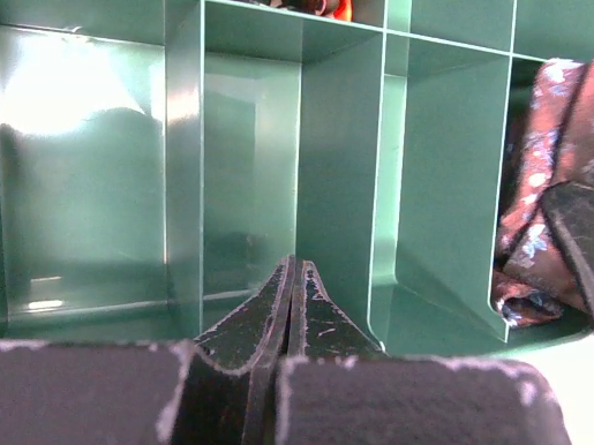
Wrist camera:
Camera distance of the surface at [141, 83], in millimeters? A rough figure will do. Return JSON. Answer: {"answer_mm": 198}
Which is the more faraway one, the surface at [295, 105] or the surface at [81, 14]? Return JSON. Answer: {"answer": "surface at [295, 105]"}
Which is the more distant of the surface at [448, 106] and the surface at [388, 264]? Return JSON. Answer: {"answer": "surface at [388, 264]"}
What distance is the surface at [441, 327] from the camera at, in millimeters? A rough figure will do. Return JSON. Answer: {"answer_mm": 211}
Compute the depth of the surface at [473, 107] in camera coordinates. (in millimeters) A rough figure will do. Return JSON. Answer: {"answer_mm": 200}
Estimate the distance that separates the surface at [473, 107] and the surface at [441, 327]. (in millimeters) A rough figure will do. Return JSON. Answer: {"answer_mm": 103}
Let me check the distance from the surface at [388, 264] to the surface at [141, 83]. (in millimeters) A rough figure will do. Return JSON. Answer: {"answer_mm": 163}
